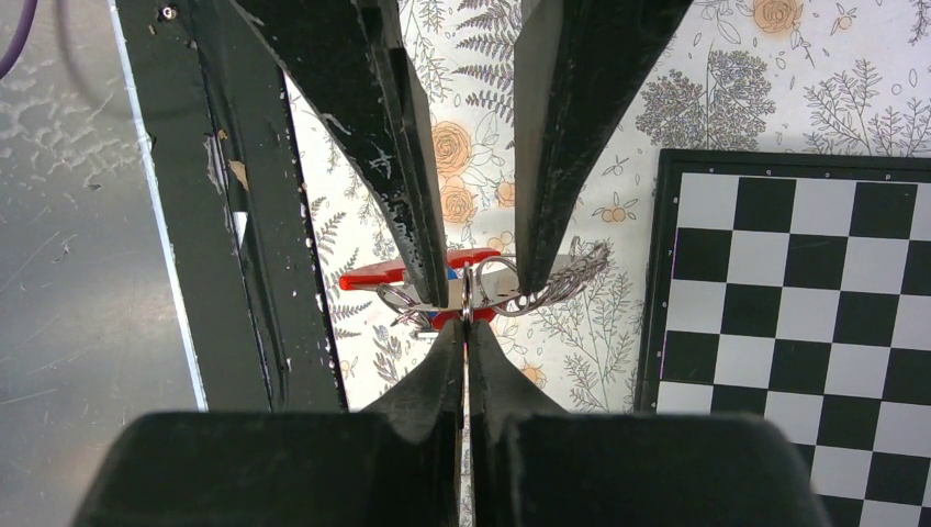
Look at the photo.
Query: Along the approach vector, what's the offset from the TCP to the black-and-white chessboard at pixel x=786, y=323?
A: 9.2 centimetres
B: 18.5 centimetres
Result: A
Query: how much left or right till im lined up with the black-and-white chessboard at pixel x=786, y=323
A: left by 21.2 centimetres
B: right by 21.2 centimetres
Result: B
